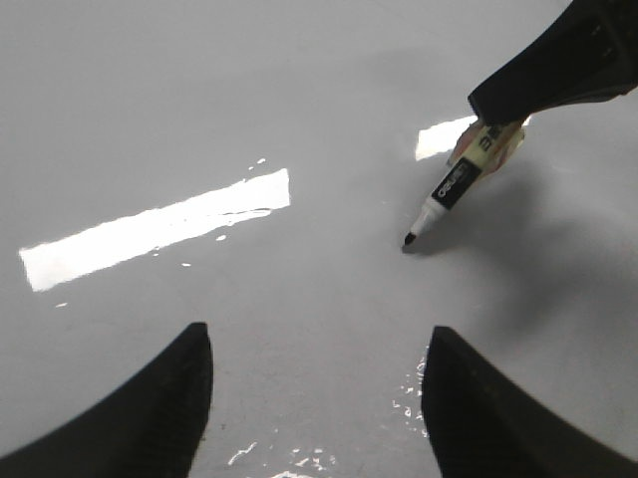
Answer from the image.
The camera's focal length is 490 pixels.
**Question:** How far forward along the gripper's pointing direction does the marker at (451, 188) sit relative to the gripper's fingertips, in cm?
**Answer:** approximately 16.8 cm

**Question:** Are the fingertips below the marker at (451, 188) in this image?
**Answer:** yes

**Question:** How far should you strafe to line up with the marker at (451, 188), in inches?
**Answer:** right 3.0 in

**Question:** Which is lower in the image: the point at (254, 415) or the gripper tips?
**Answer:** the point at (254, 415)

